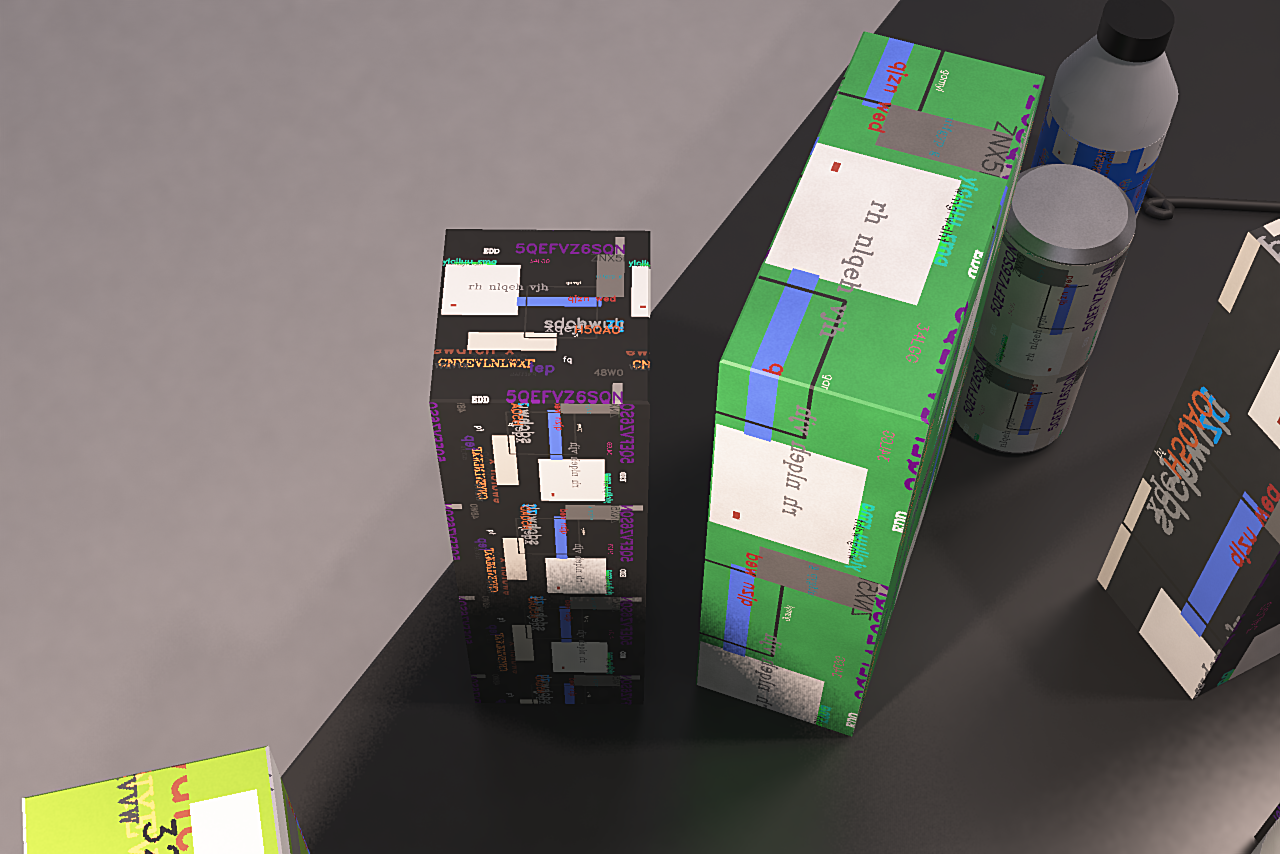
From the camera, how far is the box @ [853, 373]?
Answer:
about 51.8 cm
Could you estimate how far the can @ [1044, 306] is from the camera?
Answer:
about 67.6 cm
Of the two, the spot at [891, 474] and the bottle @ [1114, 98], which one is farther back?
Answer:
the bottle @ [1114, 98]
